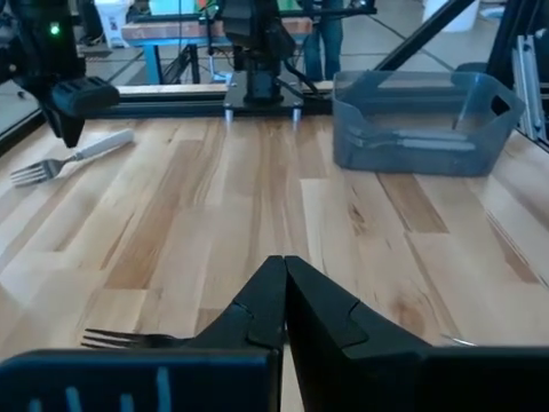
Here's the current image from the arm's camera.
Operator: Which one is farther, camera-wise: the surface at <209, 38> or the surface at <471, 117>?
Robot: surface at <209, 38>
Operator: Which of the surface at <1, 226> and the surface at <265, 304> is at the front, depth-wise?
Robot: surface at <265, 304>
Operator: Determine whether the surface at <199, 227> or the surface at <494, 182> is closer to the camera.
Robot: surface at <199, 227>
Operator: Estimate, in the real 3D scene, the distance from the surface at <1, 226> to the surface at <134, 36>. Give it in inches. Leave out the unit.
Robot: 56.8
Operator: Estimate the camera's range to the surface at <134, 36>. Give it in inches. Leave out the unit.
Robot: 61.0
